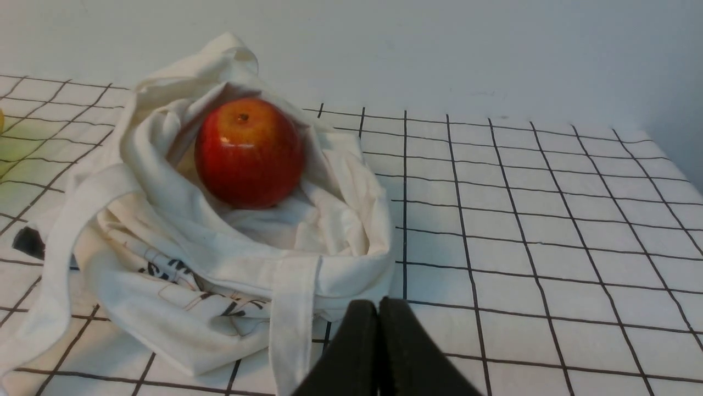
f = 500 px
What's the length of the vector from the spot at pixel (447, 136) to the bag at pixel (193, 264)? In cm, please.
38.4

What depth would a depth sensor at the camera report for the spot at pixel (447, 136)? In cm, please.
59.3

Report the depth value at the spot at pixel (189, 42). In cm, please.
57.1

Quick check: how far is the spot at pixel (641, 114) from the spot at pixel (546, 372)? In cm, please.
44.7

